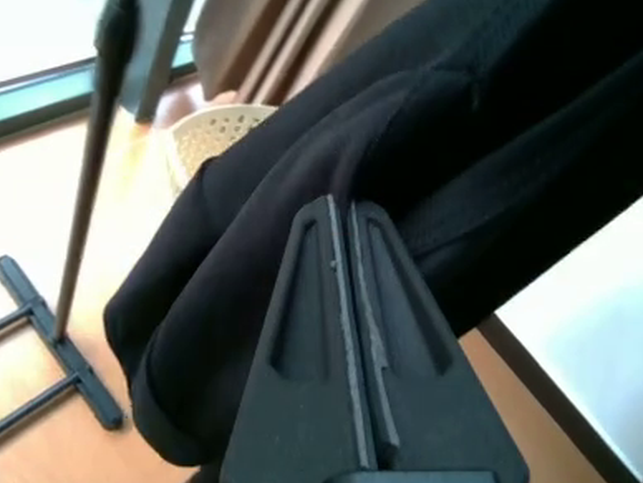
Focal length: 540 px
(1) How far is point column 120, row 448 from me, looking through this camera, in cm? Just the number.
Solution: 100.8
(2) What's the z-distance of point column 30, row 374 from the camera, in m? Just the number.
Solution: 0.994
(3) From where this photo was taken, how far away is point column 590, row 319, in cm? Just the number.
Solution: 137.0
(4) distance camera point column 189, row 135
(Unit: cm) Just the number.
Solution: 109.0
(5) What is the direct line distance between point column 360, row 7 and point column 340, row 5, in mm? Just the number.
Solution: 55
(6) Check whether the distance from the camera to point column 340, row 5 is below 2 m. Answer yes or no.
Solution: yes
